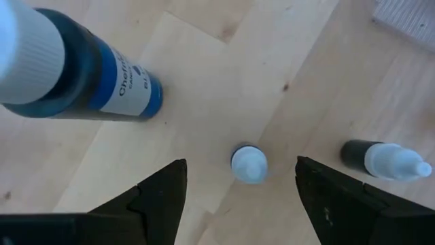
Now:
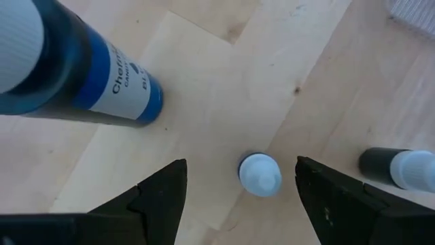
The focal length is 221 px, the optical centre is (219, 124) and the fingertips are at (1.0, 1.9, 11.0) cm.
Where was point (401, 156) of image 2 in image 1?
[374, 148]
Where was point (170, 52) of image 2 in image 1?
[168, 51]
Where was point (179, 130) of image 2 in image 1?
[177, 123]
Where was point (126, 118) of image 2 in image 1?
[129, 115]
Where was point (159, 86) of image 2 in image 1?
[158, 84]
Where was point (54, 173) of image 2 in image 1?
[64, 164]
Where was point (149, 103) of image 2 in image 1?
[150, 100]
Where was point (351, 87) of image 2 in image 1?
[335, 84]
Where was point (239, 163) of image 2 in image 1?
[231, 154]
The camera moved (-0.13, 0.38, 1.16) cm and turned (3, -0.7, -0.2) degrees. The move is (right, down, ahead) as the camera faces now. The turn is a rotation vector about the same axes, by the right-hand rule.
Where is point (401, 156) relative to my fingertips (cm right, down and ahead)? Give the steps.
Same point in image 1: (374, 148)
Lens distortion: small
Without the rotation = (374, 148) rotated by (-3, 0.7, 0.2) degrees = (379, 161)
Shift in x = 379 − 401 = -22 px
Pixels from centre = 379 − 219 = 160 px
Depth = (focal length × move right − pixels from centre × move ahead) ÷ shift = (221 × (-0.13) − 160 × 1.16) ÷ (-22) = (-28.73 − 185.6) ÷ (-22) = -214.33 ÷ (-22) = 9.7 cm
Right of the camera ≈ 8.1 cm
Down from the camera ≈ 1.4 cm
From the fingertips = (right, down, depth) − fingertips = (8.1, 1.4, 9.7) − (1.0, 1.9, 11.0) = (7.1, -0.5, -1.3) cm
Between the fingers? no
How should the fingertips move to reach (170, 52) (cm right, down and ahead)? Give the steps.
Same point in image 1: (168, 51)
Lens distortion: small
Without the rotation = (168, 51) rotated by (-3, 0.7, 0.2) degrees = (172, 64)
Shift in y = 64 − 52 = 12 px
Pixels from centre = 64 − 124 = -60 px
Depth = (focal length × move down − pixels from centre × move ahead) ÷ shift = (221 × 0.38 − (-60) × 1.16) ÷ 12 = (83.98 − (-69.6)) ÷ 12 = 153.58 ÷ 12 = 12.8 cm
Right of the camera = (x − centre x) × depth ÷ focal length = (170 − 219) × 12.8 ÷ 221 = -2.8 cm
Down from the camera = (y − centre y) × depth ÷ focal length = (52 − 124) × 12.8 ÷ 221 = -4.2 cm
From the fingertips = (right, down, depth) − fingertips = (-2.8, -4.2, 12.8) − (1.0, 1.9, 11.0) = (-3.8, -6.1, 1.8) cm
Between the fingers? no
